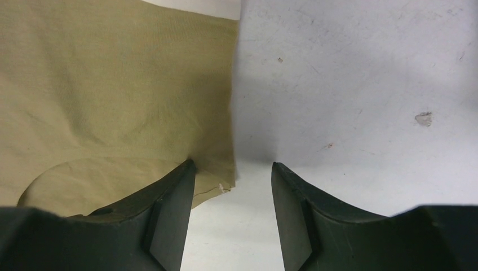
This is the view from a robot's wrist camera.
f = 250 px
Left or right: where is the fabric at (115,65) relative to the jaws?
Left.
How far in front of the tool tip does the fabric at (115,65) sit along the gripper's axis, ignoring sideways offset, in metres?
Approx. 0.011 m.
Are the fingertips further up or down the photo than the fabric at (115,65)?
Down.
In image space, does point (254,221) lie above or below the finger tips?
Below.
